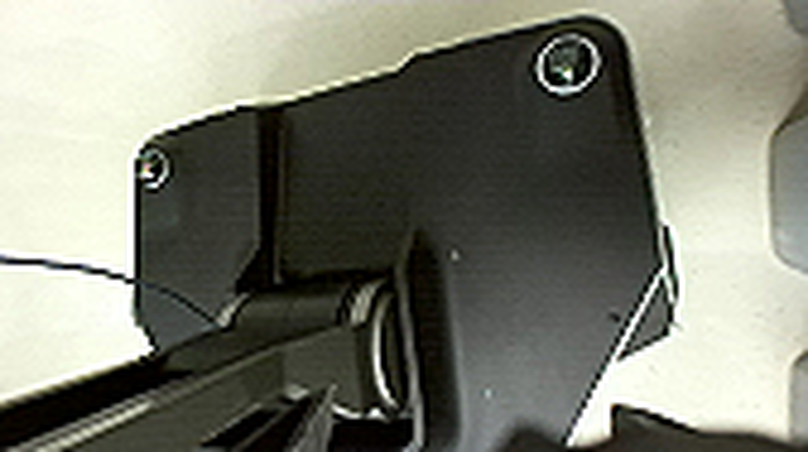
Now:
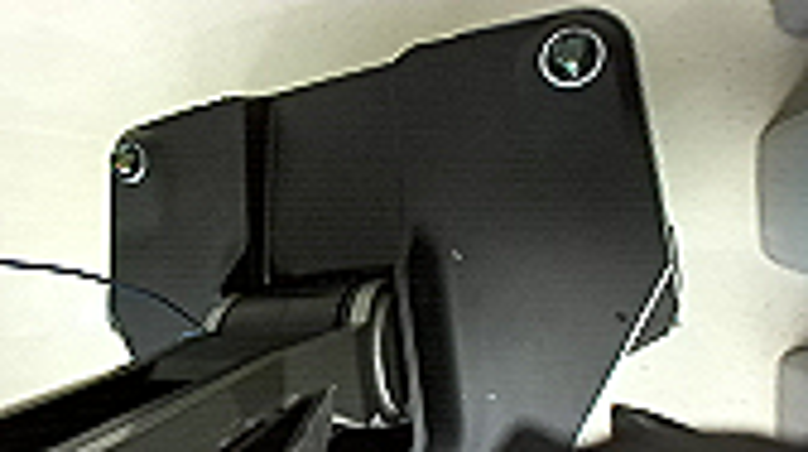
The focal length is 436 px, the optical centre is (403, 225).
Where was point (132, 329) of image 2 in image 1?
[155, 325]
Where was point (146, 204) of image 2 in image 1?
[167, 208]
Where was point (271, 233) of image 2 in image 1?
[282, 235]
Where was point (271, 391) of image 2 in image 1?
[267, 383]
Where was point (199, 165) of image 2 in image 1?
[215, 171]
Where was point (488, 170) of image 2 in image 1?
[486, 175]
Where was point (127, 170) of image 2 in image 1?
[150, 175]
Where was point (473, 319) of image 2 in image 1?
[471, 319]
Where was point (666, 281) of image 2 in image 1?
[656, 285]
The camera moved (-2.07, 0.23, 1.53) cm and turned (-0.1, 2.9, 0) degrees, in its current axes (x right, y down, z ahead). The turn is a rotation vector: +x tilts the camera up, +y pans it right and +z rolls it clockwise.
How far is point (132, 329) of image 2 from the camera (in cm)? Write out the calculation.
Match in image 1: (155, 325)
Lens distortion: small
Corrected for the turn = (155, 325) rotated by (0.1, -2.9, 0) degrees = (125, 327)
Disparity in x = 125 - 132 = -7 px, too small to triangulate
Depth by eye ~ 54.9 cm
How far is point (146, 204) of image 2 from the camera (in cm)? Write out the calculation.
Match in image 1: (167, 208)
Lens distortion: small
Corrected for the turn = (167, 208) rotated by (0.1, -2.9, 0) degrees = (138, 207)
Disparity in x = 138 - 146 = -8 px, too small to triangulate
Depth by eye ~ 55.3 cm
